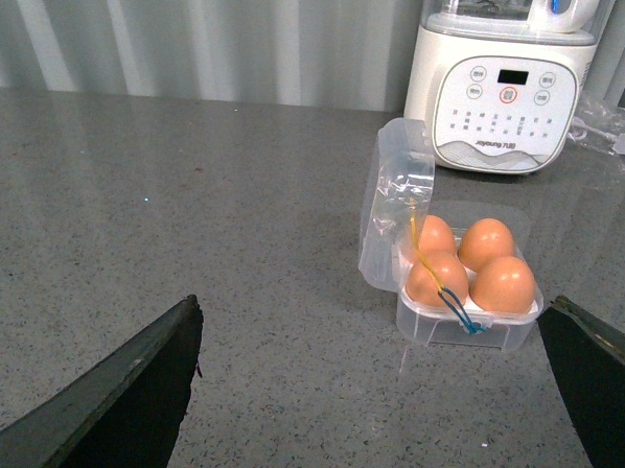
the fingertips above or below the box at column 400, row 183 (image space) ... Below.
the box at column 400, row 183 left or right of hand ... Right.
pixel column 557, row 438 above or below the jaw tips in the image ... Below.
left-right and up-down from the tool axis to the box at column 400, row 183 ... Right by 3.0 centimeters; down by 3.0 centimeters.
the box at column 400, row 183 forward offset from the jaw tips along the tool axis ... 14.1 centimeters.
